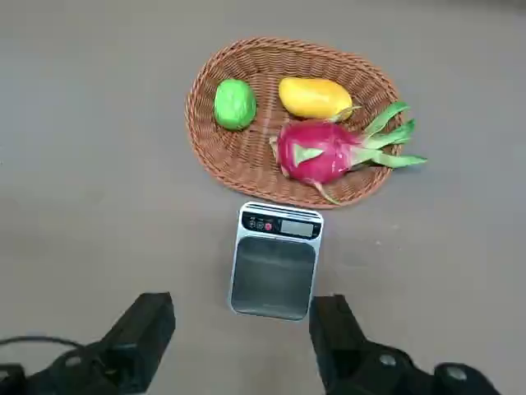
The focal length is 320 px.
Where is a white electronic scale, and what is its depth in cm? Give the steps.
Position in the image: (274, 261)
Edges: (233, 256), (315, 266)
Span in the image = √((315 - 233)² + (266 - 256)²) = 83 px
Actual span ≈ 14.6 cm
Distance = focal length × actual span / span in the image = 320 × 14.6 / 83 = 56.3 cm
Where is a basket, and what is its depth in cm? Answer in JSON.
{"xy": [215, 156], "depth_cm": 53.5}
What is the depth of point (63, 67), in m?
0.57
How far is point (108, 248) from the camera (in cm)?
59.9
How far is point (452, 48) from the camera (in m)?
0.53
